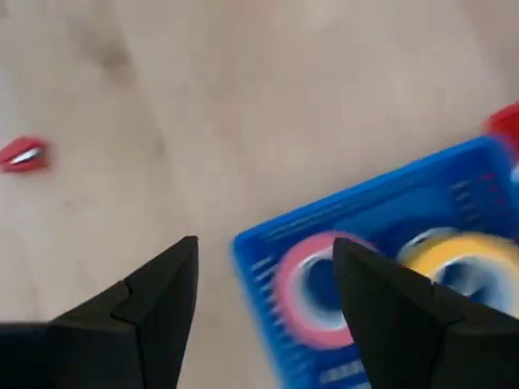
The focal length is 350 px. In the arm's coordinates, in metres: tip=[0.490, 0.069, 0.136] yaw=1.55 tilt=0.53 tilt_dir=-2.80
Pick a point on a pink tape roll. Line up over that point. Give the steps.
Pink tape roll: at (308, 286)
Spot straight below the gripper: (287, 248)
Gap right in the image ≈ 0.011 m
Gap up in the image ≈ -0.022 m
Image right, in the arm's axes = (cos(yaw), sin(yaw)) = (cos(1.55), sin(1.55)) = (0.021, 1.000)
Image up, in the arm's axes = (-sin(yaw), cos(yaw)) = (-1.000, 0.021)
Move = gap right · image right + gap up · image up = 0.011 · (0.021, 1.000) + (-0.022) · (-1.000, 0.021) = (0.022, 0.011) m
New position = tip + move = (0.490, 0.069) + (0.022, 0.011) = (0.512, 0.080) m
Length of the move = √(0.022² + 0.011²) = 0.025 m
Already lined up (within 0.02 m)? 0.025 ≥ 0.02, so no
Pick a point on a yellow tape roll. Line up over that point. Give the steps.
Yellow tape roll: at (477, 269)
Spot straight below the gripper: (287, 248)
Gap right in the image ≈ 0.098 m
Gap up in the image ≈ -0.010 m
Image right, in the arm's axes = (cos(yaw), sin(yaw)) = (cos(1.55), sin(1.55)) = (0.021, 1.000)
Image up, in the arm's axes = (-sin(yaw), cos(yaw)) = (-1.000, 0.021)
Move = gap right · image right + gap up · image up = 0.098 · (0.021, 1.000) + (-0.010) · (-1.000, 0.021) = (0.012, 0.098) m
New position = tip + move = (0.490, 0.069) + (0.012, 0.098) = (0.502, 0.167) m
Length of the move = √(0.012² + 0.098²) = 0.099 m
Already lined up (within 0.02 m)? 0.099 ≥ 0.02, so no
